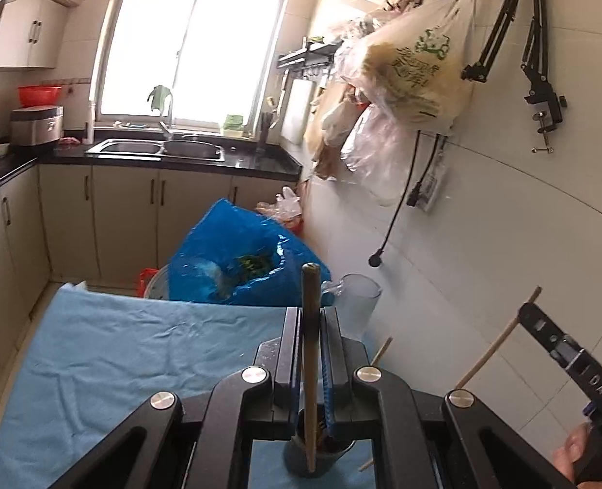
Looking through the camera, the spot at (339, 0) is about 1.18 metres away.
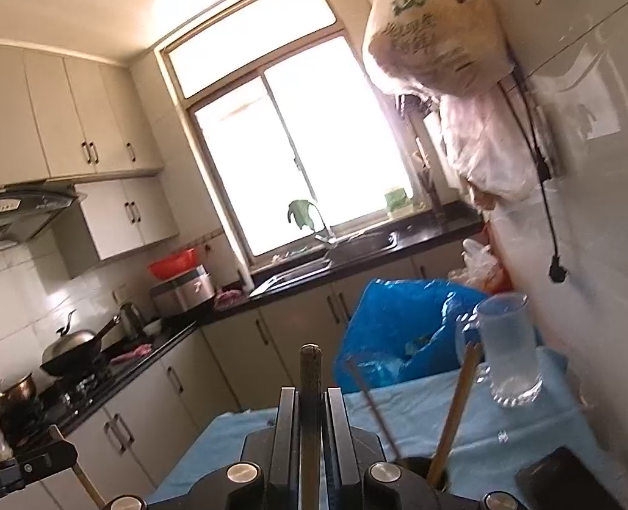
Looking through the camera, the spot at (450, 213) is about 1.83 metres away.
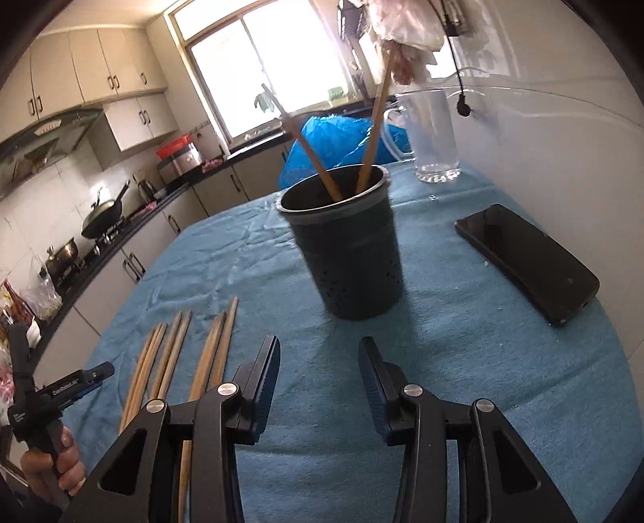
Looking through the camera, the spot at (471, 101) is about 0.38 metres away.
